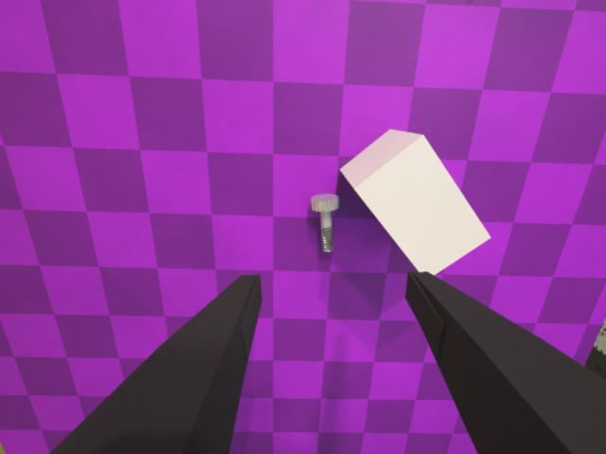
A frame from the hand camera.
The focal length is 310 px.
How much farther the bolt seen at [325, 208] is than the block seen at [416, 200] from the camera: 0.040 metres.
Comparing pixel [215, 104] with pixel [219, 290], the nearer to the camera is pixel [215, 104].
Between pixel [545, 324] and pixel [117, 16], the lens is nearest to pixel [117, 16].
